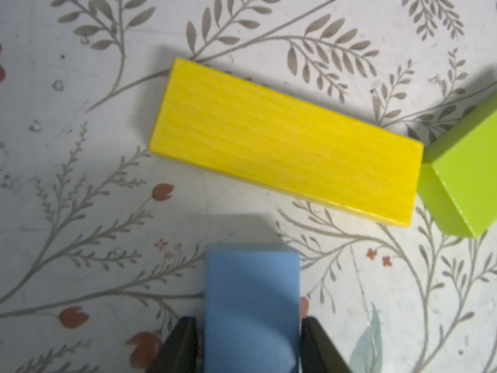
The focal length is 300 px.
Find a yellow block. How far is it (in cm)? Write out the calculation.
Location: (230, 125)
Edge pixels: (162, 104), (417, 181)
Span in pixels = sqrt((417 - 162)^2 + (181 - 104)^2) = 266 px
True span ≈ 8.8 cm
Depth = focal length * true span / span in pixels = 300 * 8.8 / 266 = 9.9 cm
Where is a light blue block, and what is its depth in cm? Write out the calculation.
Location: (253, 274)
Edge pixels: (205, 336), (298, 337)
Span in pixels = sqrt((298 - 205)^2 + (337 - 336)^2) = 93 px
True span ≈ 2.7 cm
Depth = focal length * true span / span in pixels = 300 * 2.7 / 93 = 8.7 cm
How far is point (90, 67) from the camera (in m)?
0.101
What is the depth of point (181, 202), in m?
0.102
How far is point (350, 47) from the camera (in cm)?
12.0
